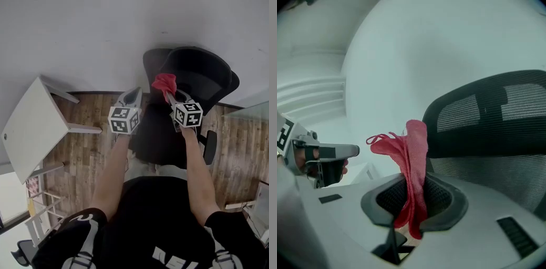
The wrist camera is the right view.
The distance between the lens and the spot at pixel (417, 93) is 33 cm.
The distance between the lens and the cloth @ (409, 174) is 9 cm.
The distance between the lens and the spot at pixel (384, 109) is 50 cm.
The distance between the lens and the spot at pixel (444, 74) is 24 cm.
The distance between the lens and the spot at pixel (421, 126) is 11 cm.
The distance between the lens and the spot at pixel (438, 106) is 18 cm.
